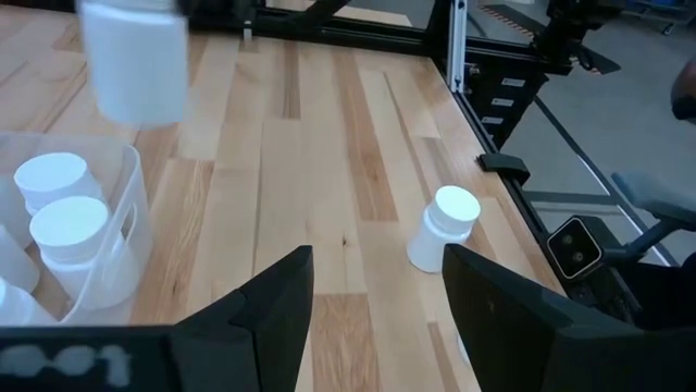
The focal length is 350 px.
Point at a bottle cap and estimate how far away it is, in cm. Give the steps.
Pixel: (455, 207)
Edges: (434, 199), (474, 220)
Apparent size = sqrt((474 - 434)**2 + (220 - 199)**2) = 45 px
Actual size ~ 3.3 cm
Distance = focal length * actual size / apparent size = 350 * 3.3 / 45 = 25.7 cm
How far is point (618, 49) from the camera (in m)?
3.679
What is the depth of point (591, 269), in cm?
29.3
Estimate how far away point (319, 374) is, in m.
0.232
